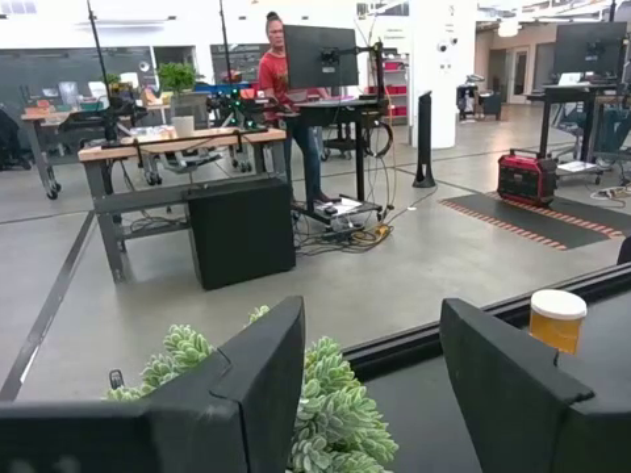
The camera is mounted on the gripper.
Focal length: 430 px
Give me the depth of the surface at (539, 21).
It's roughly 4.756 m from the lens.
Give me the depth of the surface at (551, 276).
It's roughly 2.294 m from the lens.
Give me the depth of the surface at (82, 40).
It's roughly 4.362 m from the lens.
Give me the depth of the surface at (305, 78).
It's roughly 2.515 m from the lens.
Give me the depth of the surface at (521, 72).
It's roughly 5.071 m from the lens.
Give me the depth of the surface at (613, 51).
It's roughly 3.351 m from the lens.
